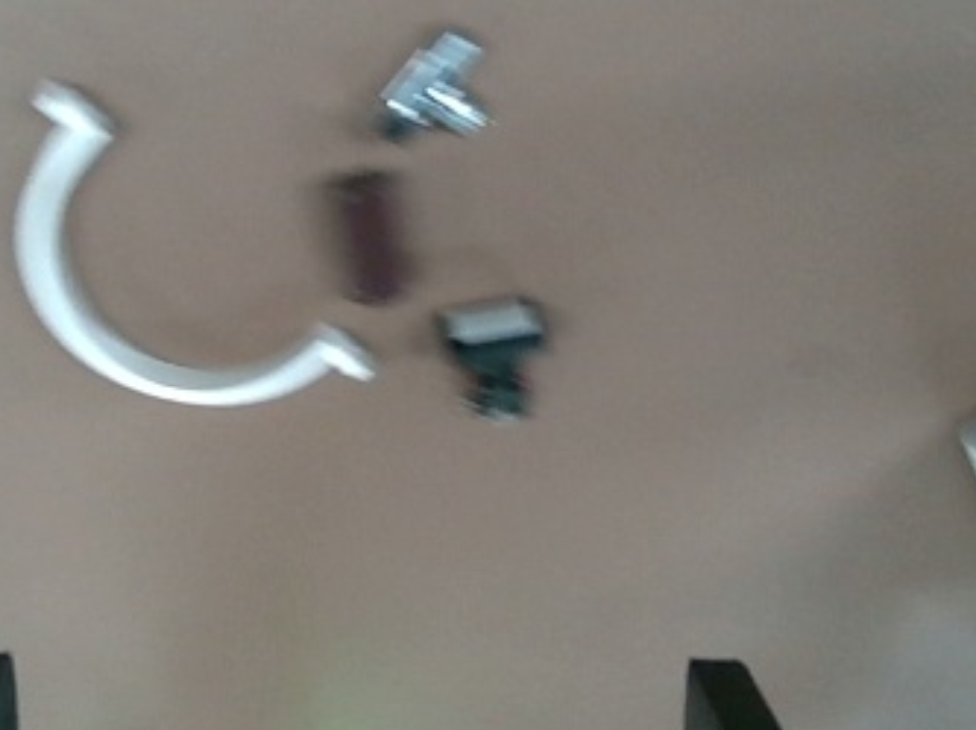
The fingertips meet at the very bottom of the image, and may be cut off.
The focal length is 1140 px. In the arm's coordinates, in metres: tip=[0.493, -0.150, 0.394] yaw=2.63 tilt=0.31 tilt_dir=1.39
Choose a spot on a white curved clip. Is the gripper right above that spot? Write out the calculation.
White curved clip: pixel (83, 133)
Going straight down, the gripper lands at: (307, 114)
Error right in the picture ≈ -0.102 m
Error up in the picture ≈ 0.000 m
Picture right, in the arm's axes = (cos(yaw), sin(yaw)) = (cos(2.63), sin(2.63)) = (-0.872, 0.490)
Picture up, in the arm's axes = (-sin(yaw), cos(yaw)) = (-0.490, -0.872)
Move = error right × picture right + error up × picture up = -0.102 × (-0.872, 0.490) + 0.000 × (-0.490, -0.872) = (0.089, -0.050) m
Target = tip + move = (0.493, -0.150) + (0.089, -0.050) = (0.582, -0.200) m
Length of the move = √(0.089² + (-0.050)²) = 0.102 m
Lined up (within 0.02 m)? 0.102 ≥ 0.02, so no
